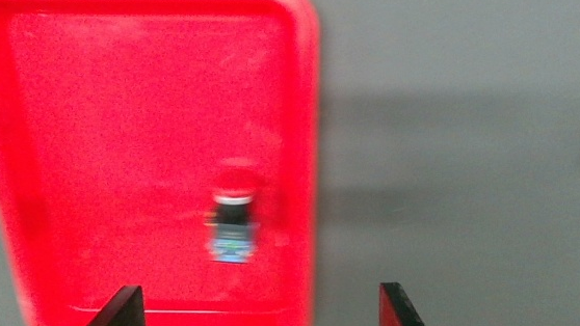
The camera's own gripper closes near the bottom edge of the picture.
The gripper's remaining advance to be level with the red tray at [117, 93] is 7 inches.
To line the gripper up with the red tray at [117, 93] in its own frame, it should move 5 inches left and 4 inches up.
